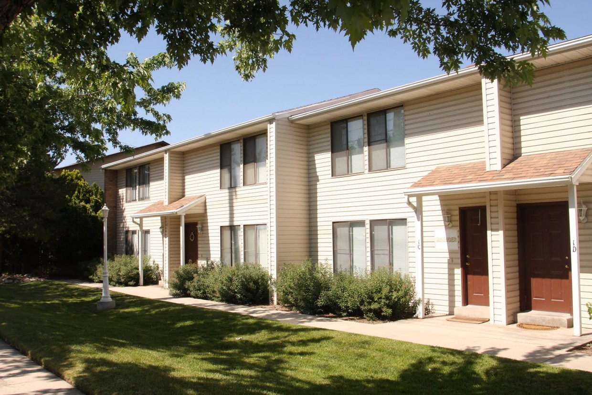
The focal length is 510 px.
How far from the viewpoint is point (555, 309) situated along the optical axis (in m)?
10.5

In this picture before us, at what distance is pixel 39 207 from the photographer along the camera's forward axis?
72.3 ft

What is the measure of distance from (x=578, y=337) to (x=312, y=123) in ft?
30.5

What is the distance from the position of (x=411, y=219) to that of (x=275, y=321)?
4.21 meters

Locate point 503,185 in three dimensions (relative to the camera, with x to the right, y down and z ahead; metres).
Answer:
(4.05, -0.24, 9.88)

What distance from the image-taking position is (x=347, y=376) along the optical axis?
7238 mm

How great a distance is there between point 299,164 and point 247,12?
8.64 m

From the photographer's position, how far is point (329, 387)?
6.70 metres

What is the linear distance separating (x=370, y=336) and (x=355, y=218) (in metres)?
5.02

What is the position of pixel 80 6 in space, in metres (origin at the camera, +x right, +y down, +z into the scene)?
(-3.33, -2.95, 7.84)

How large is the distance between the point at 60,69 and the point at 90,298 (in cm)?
1069

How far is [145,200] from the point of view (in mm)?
23406

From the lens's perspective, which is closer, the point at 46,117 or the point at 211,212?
the point at 46,117

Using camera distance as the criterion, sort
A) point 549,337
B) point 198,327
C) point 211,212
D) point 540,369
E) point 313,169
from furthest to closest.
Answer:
point 211,212 → point 313,169 → point 198,327 → point 549,337 → point 540,369

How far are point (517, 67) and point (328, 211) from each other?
8.85 metres

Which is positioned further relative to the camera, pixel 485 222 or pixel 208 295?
pixel 208 295

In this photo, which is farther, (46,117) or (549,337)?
(46,117)

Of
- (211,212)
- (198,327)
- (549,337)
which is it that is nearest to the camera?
(549,337)

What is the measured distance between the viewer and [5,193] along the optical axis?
70.6 feet

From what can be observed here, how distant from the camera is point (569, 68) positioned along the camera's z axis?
10312 millimetres

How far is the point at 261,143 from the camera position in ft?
54.7

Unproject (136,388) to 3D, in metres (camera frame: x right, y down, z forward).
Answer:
(-2.03, 2.42, 6.43)

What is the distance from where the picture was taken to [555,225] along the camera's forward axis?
10531mm
